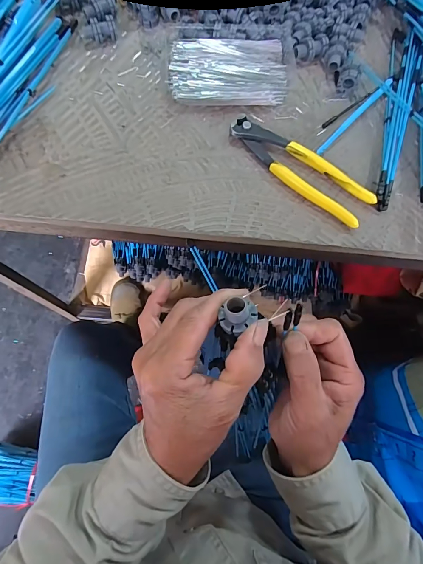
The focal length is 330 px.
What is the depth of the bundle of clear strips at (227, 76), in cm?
38.5
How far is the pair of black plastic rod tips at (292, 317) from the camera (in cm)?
21.9
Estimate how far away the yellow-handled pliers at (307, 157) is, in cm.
34.8
